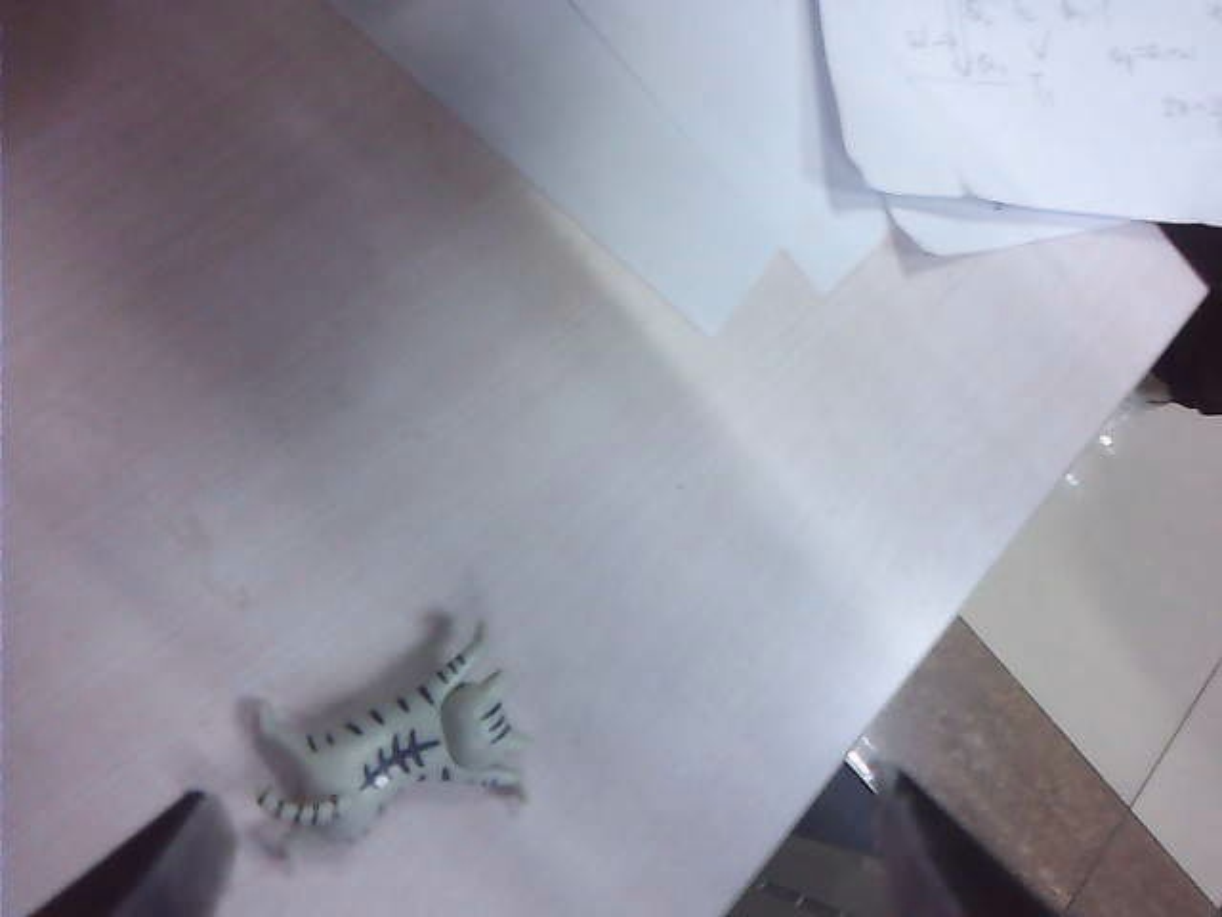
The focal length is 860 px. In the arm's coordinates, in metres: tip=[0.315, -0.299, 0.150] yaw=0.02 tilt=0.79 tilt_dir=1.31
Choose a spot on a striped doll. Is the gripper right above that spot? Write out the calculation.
Striped doll: pixel (392, 746)
Going straight down, the gripper lands at: (455, 741)
Error right in the image ≈ -0.013 m
Error up in the image ≈ -0.001 m
Image right, in the arm's axes = (cos(yaw), sin(yaw)) = (cos(0.02), sin(0.02)) = (1.000, 0.020)
Image up, in the arm's axes = (-sin(yaw), cos(yaw)) = (-0.020, 1.000)
Move = error right * image right + error up * image up = -0.013 * (1.000, 0.020) + (-0.001) * (-0.020, 1.000) = (-0.013, -0.001) m
Goal = tip + move = (0.315, -0.299) + (-0.013, -0.001) = (0.302, -0.300) m
Length of the move = sqrt((-0.013)^2 + (-0.001)^2) = 0.013 m
Lined up (within 0.02 m)? 0.013 < 0.02, so yes
